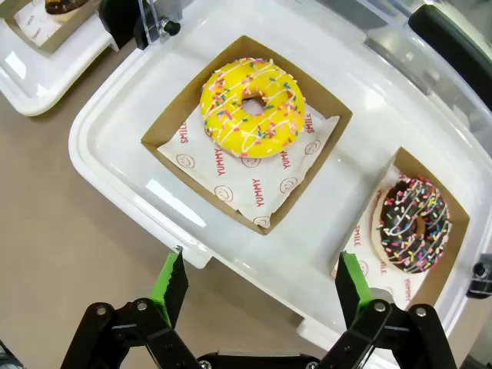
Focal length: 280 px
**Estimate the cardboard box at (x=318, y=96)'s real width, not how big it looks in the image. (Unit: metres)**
I'd say 0.135 metres.

